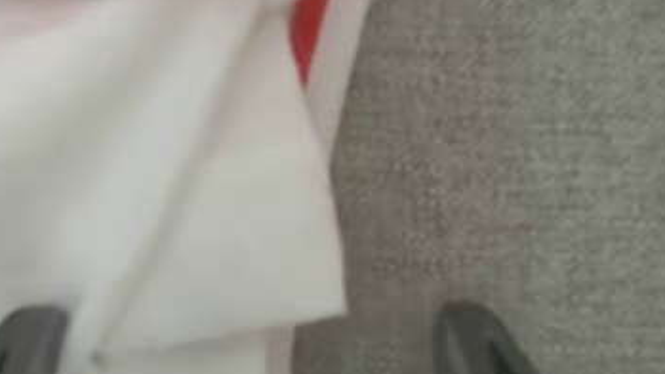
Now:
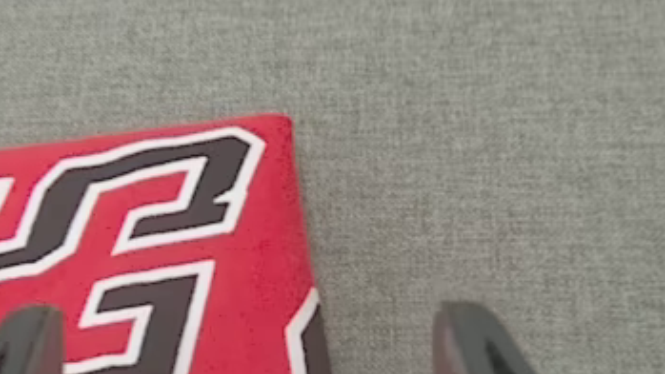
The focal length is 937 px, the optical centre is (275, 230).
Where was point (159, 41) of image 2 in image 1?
out of view
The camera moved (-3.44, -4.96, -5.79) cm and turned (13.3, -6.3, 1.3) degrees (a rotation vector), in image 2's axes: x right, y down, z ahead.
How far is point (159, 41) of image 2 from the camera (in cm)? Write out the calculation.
Match in image 1: out of view, so can't triangulate
Estimated depth ≈ 21.2 cm
